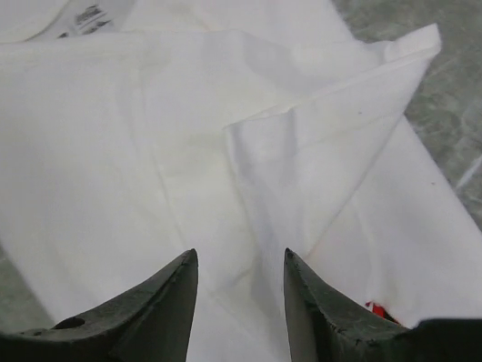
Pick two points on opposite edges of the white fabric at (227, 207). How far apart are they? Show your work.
Real size ~ 27.1 cm
Opposite edges: (24, 277), (420, 142)
Size in the image = sqrt((420 - 24)**2 + (277 - 142)**2) = 418 px
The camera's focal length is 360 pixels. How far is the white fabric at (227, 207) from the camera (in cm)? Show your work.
Depth = focal length * real size / size in the image = 360 * 27.1 / 418 = 23.3 cm
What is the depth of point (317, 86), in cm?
23.6
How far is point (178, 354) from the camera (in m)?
0.113
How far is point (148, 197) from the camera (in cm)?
22.9
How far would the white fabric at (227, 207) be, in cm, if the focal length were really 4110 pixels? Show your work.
Depth = focal length * real size / size in the image = 4110 * 27.1 / 418 = 266.5 cm
